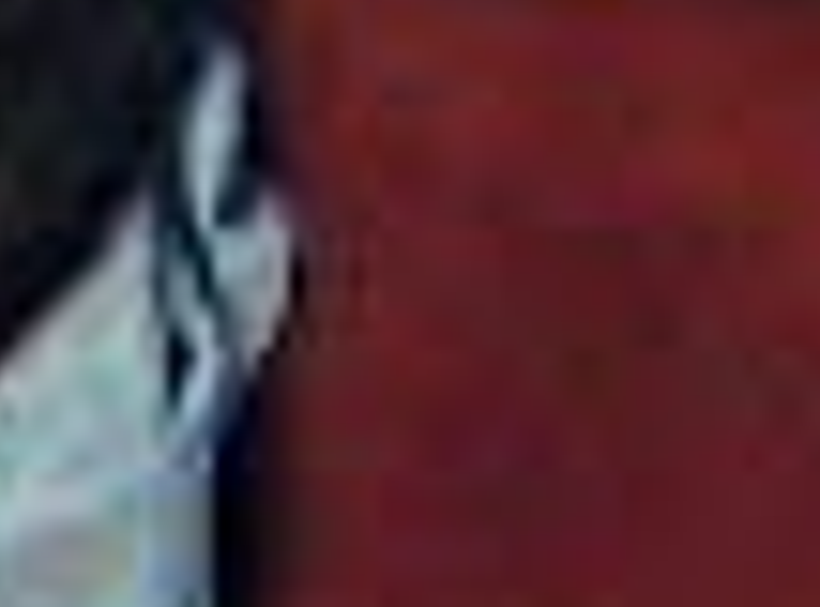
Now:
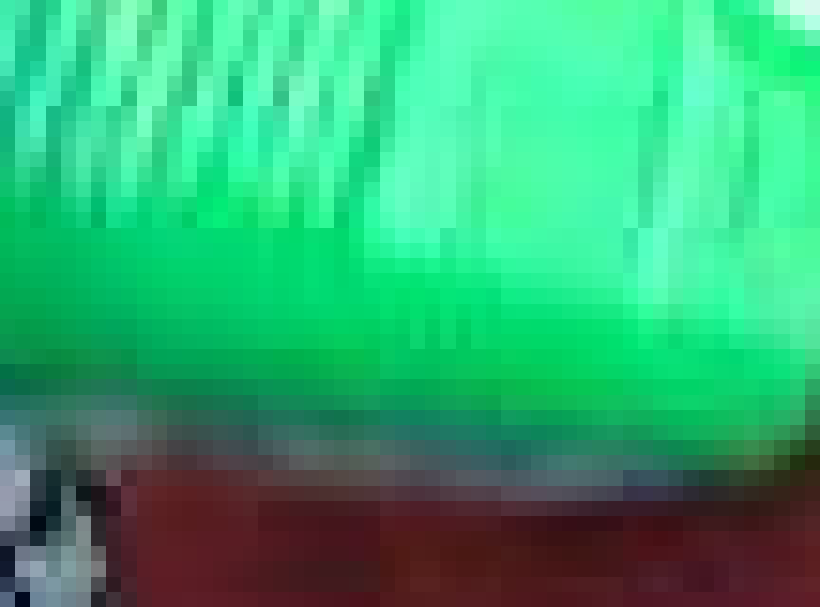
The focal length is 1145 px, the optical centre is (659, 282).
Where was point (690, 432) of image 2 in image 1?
out of view
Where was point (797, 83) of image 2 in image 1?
out of view
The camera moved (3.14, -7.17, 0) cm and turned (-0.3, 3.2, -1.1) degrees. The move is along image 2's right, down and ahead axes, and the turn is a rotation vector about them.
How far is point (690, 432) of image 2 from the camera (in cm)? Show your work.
Match in image 1: out of view, so can't triangulate
Estimated depth ≈ 12.4 cm
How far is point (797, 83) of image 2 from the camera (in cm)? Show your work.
Match in image 1: out of view, so can't triangulate
Estimated depth ≈ 12.2 cm
